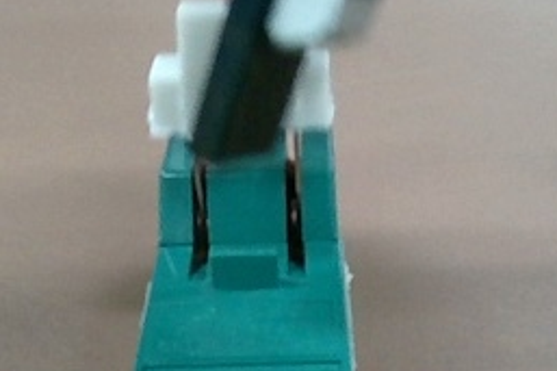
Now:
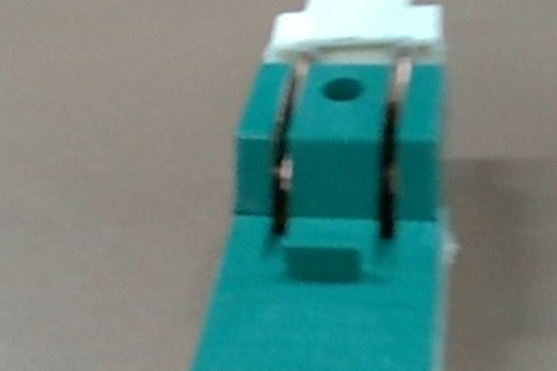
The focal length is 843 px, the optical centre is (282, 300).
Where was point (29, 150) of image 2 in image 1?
out of view
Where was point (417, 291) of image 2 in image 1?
[329, 294]
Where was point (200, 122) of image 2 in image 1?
[104, 205]
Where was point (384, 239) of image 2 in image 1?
[293, 260]
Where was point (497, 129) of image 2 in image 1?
[369, 204]
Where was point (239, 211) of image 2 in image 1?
[163, 242]
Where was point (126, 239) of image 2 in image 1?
[43, 297]
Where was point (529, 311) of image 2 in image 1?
[417, 334]
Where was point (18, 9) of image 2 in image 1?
out of view
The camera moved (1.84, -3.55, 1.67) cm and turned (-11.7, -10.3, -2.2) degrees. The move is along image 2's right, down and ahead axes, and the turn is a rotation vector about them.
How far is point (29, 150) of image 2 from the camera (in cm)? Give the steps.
In image 1: out of view, so can't triangulate
Estimated depth: about 25.7 cm
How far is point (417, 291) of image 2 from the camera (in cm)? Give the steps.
In image 1: (329, 294)
Lens distortion: small
Without the rotation = (329, 294) rotated by (11.7, 10.3, 2.2) degrees = (491, 121)
Shift in y = 121 - 291 = -170 px
Pixels from centre = 121 - 300 = -179 px
Depth = (focal length * move down - pixels from centre * move ahead) / shift = (843 * (-3.55) - (-179) * 1.67) / (-170) = (-2992.65 - (-298.93)) / (-170) = -2693.72 / (-170) = 15.8 cm
